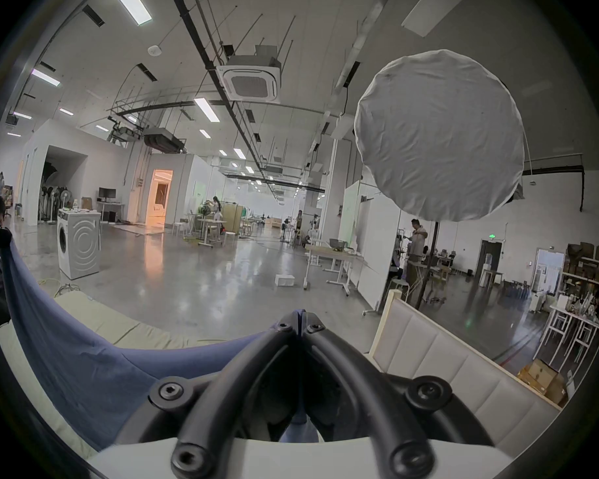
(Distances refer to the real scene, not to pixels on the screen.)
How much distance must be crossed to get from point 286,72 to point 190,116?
4.108m

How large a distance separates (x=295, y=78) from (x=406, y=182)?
5.180 m

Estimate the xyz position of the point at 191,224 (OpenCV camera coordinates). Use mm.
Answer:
(-3806, -501, 5866)

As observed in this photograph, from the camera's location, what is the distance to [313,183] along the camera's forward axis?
7.402 metres

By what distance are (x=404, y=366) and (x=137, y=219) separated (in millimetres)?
8439

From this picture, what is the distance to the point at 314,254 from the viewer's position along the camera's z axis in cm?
319.4

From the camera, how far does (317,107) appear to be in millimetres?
5063

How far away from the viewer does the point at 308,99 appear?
15.516 ft

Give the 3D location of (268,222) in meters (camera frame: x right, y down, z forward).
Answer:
(-1.215, -0.665, 7.125)

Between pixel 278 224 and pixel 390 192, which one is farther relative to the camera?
pixel 278 224

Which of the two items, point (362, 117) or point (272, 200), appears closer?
point (362, 117)

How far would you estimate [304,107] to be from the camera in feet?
17.039

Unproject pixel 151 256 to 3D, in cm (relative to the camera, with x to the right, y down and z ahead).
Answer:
(-310.4, 36.2, 309.6)

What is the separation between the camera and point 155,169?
5.503 metres

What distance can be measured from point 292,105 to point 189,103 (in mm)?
3279

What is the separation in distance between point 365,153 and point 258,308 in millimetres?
2064

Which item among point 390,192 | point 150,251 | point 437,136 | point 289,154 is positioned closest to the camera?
point 437,136

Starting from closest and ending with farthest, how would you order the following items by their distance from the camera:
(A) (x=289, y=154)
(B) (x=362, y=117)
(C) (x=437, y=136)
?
1. (C) (x=437, y=136)
2. (B) (x=362, y=117)
3. (A) (x=289, y=154)

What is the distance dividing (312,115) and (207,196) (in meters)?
5.010

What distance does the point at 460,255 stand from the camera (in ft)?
21.016

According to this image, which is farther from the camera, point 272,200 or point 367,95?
point 272,200

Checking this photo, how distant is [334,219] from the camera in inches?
224.44

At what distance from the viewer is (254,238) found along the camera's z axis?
271.14 inches
